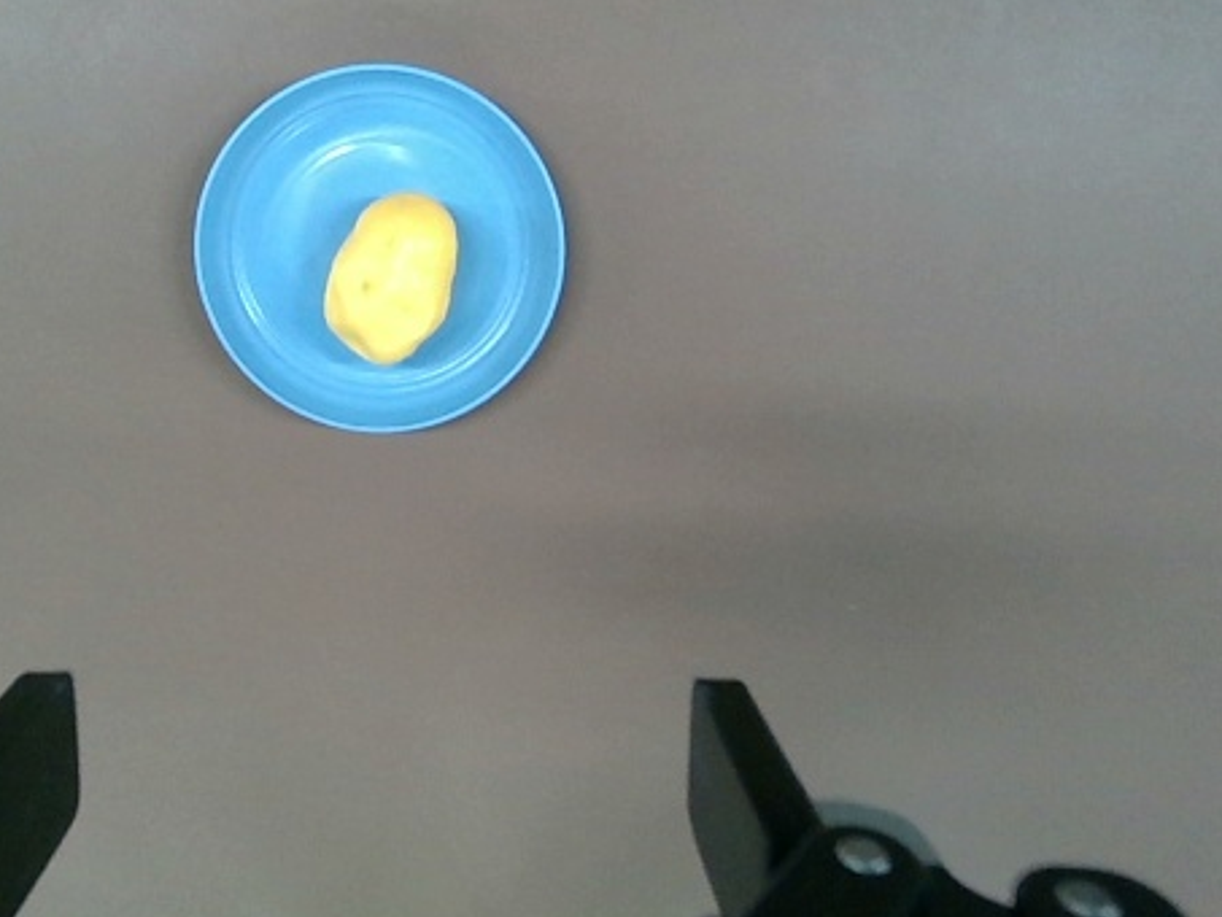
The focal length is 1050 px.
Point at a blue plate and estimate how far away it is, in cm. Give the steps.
Pixel: (352, 136)
Endpoints: (195, 248), (565, 248)
Span in pixels = 565 - 195 = 370 px
Real span: about 20.0 cm
Distance from the camera = focal length * real span / span in pixels = 1050 * 20.0 / 370 = 56.8 cm
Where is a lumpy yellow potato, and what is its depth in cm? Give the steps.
Pixel: (392, 276)
Endpoints: (372, 359), (413, 192)
Span in pixels = sqrt((413 - 372)^2 + (359 - 192)^2) = 172 px
Real span: about 9.0 cm
Distance from the camera = focal length * real span / span in pixels = 1050 * 9.0 / 172 = 54.9 cm
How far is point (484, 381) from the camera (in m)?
0.582
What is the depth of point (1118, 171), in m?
0.591
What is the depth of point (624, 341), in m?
0.600
